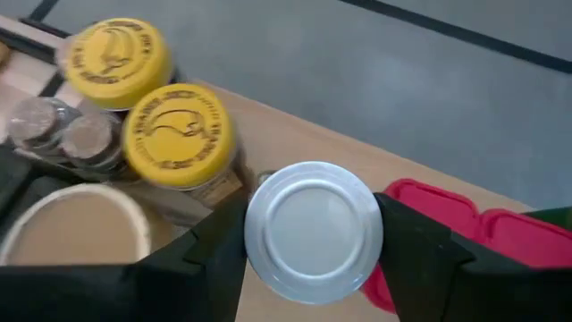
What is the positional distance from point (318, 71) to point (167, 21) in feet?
2.469

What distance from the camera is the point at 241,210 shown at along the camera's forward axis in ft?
0.297

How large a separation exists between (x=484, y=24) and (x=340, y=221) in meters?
1.676

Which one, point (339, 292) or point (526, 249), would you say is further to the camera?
point (526, 249)

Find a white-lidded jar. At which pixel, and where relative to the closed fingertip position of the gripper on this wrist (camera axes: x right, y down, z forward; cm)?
(313,227), offset (-0.2, 0.3, -1.5)

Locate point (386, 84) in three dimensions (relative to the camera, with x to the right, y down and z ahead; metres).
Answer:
(0.435, -0.329, 1.252)

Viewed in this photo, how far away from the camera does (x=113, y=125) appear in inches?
7.25

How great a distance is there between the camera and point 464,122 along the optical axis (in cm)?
119.7

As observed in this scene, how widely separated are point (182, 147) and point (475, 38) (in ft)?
5.244

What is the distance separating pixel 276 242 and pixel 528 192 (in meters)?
1.387

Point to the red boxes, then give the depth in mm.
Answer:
(440, 206), 146 mm

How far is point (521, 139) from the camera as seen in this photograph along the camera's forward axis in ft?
3.859

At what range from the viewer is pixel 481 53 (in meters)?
1.297

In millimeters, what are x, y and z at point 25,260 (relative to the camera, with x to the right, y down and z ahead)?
(-102, 39, 113)

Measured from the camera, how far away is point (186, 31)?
134.7 cm

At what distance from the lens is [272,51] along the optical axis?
4.307 ft

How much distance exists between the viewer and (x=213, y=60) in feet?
4.280

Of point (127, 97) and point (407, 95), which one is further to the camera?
point (407, 95)

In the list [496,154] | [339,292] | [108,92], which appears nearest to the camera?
[339,292]

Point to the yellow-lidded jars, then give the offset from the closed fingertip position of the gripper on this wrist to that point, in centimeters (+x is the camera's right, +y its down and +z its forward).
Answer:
[180, 134], offset (-5.7, -3.0, 2.0)
